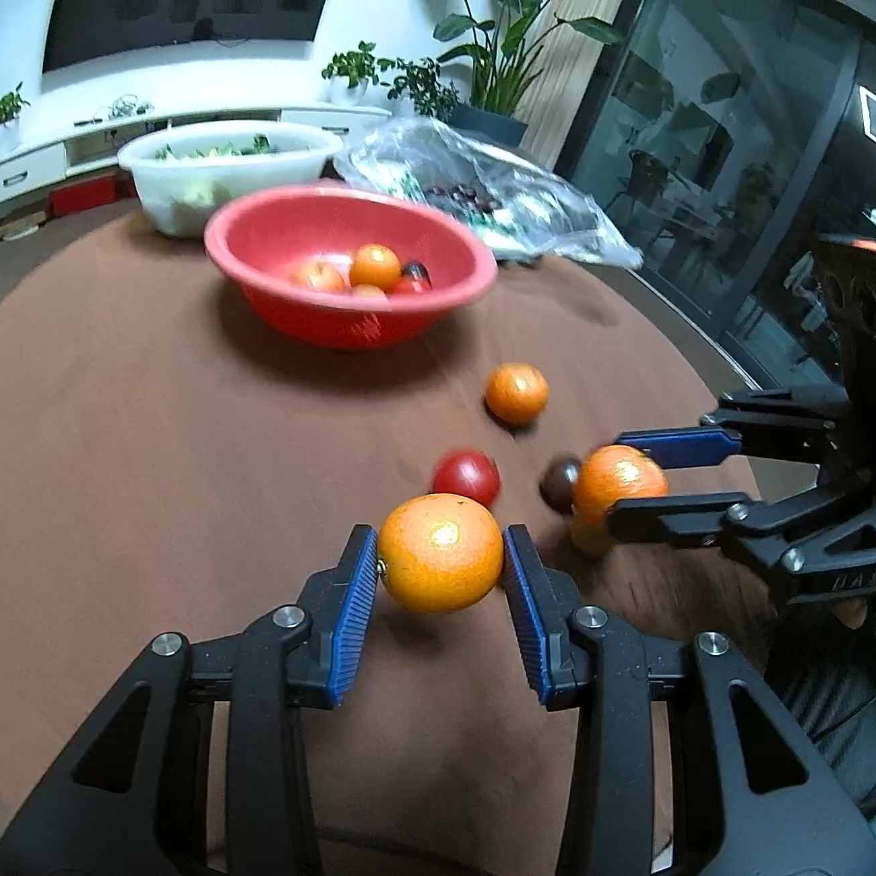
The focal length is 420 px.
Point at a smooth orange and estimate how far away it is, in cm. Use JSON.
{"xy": [439, 562], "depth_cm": 10.9}
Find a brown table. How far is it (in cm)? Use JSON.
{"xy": [81, 472], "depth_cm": 14.7}
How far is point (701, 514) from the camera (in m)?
0.117
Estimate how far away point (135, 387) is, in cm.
18.9
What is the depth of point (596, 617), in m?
0.077
